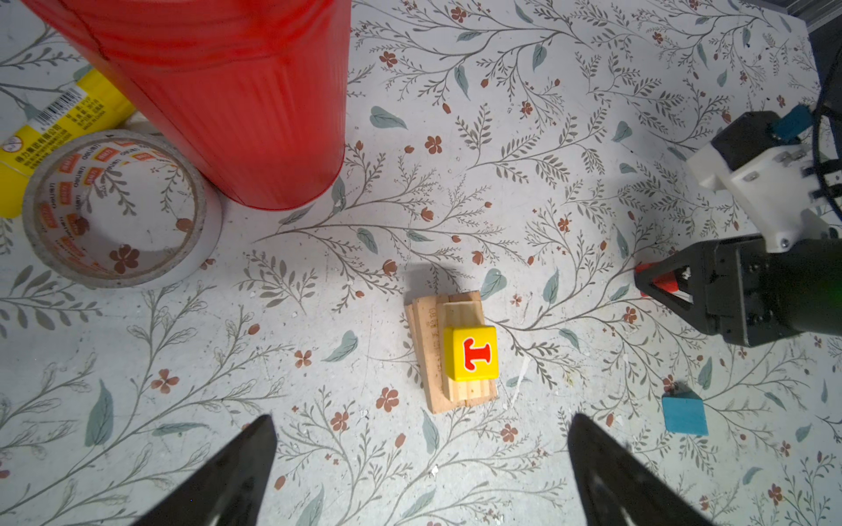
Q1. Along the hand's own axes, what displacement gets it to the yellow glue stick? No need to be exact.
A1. 200 mm left; 87 mm up; 143 mm forward

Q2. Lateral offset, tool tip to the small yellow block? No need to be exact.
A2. 32 mm right

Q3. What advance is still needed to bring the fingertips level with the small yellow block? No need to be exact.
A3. 72 mm

